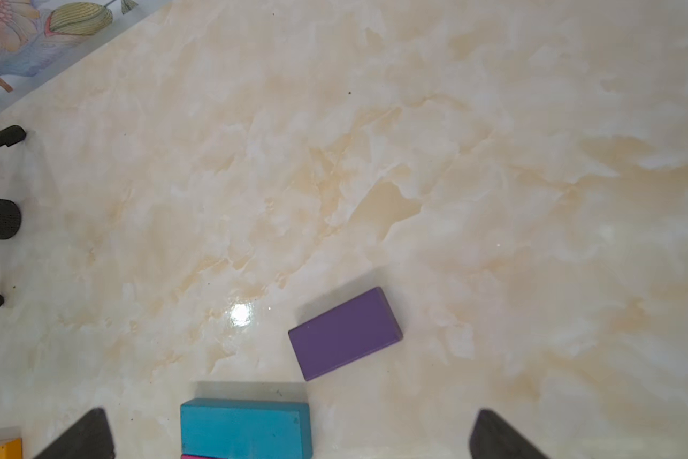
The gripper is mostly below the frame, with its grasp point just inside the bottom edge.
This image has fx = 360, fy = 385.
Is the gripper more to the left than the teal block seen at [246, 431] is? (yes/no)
No.

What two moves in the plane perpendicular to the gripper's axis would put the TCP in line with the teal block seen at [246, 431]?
0.033 meters to the left / 0.112 meters down.

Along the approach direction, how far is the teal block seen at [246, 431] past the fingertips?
0.084 meters.

